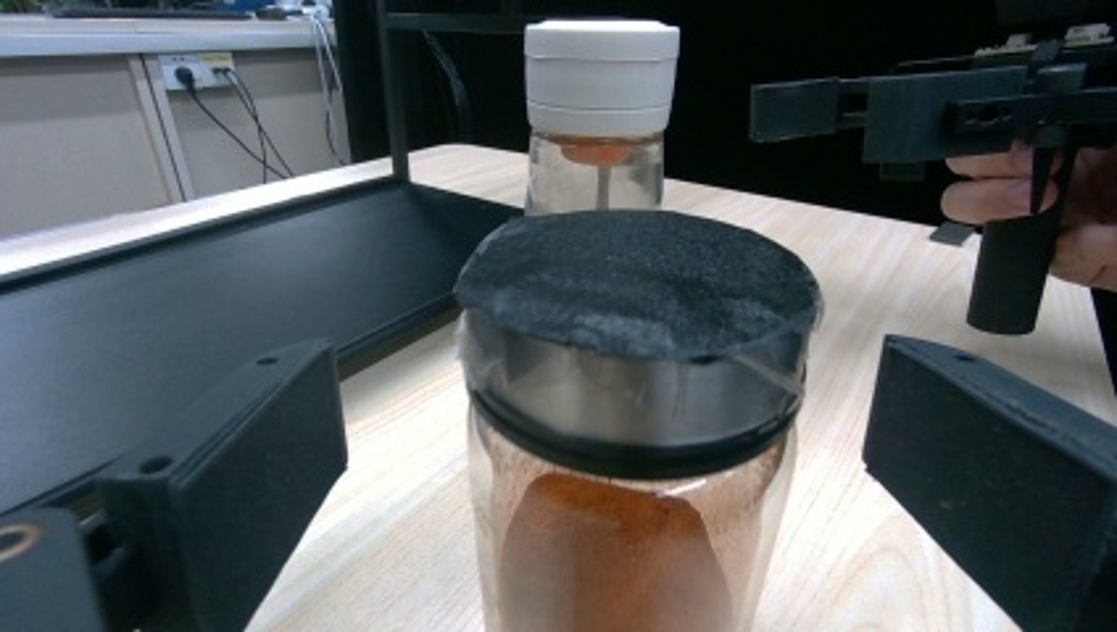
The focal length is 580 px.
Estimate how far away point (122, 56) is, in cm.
125.5
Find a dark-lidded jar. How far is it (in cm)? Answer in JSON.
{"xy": [641, 314], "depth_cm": 7.8}
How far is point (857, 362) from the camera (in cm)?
27.3
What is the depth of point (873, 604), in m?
0.159
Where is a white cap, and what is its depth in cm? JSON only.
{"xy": [599, 61], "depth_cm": 19.5}
